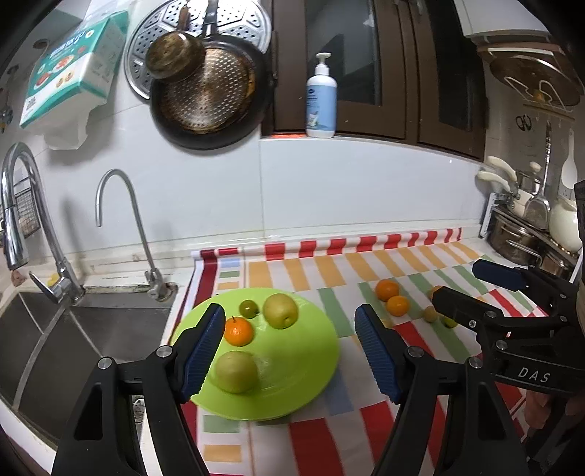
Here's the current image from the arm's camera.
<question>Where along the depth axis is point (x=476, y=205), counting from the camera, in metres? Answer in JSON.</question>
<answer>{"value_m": 0.536}</answer>
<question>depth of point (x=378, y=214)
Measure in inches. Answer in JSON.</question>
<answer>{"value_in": 19.4}</answer>
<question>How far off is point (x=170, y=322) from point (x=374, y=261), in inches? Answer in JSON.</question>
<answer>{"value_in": 16.5}</answer>
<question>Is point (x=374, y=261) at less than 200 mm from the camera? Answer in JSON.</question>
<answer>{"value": false}</answer>
